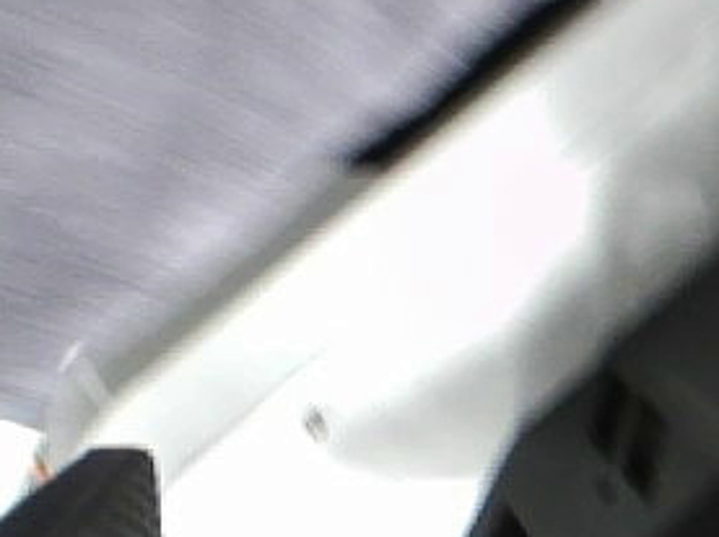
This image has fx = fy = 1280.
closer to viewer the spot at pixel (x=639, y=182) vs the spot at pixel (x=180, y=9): spot at pixel (x=180, y=9)
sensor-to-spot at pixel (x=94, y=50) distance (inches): 7.5
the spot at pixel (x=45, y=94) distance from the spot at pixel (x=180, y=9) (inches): 0.9
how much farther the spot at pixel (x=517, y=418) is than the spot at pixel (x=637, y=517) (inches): 4.9
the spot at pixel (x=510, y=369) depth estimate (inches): 20.3
